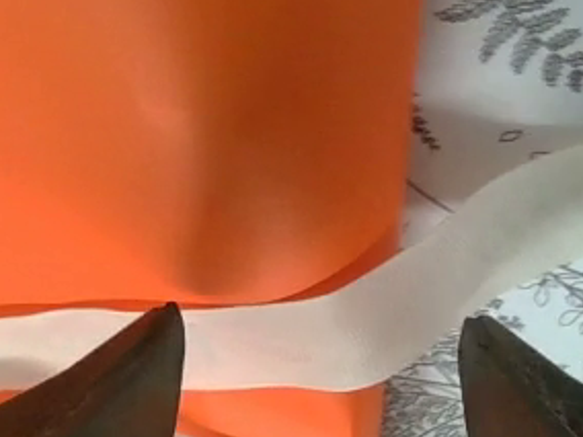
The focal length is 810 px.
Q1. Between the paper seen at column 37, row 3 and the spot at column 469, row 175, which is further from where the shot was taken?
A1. The farther one is the spot at column 469, row 175.

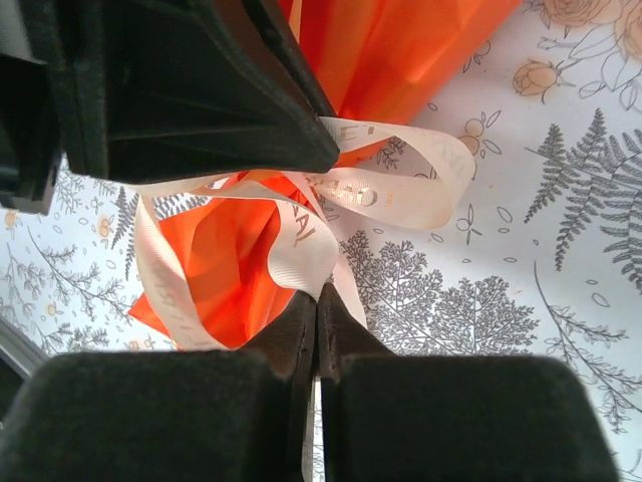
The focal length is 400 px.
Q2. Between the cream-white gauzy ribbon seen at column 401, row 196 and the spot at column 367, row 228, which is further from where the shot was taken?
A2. The farther one is the spot at column 367, row 228.

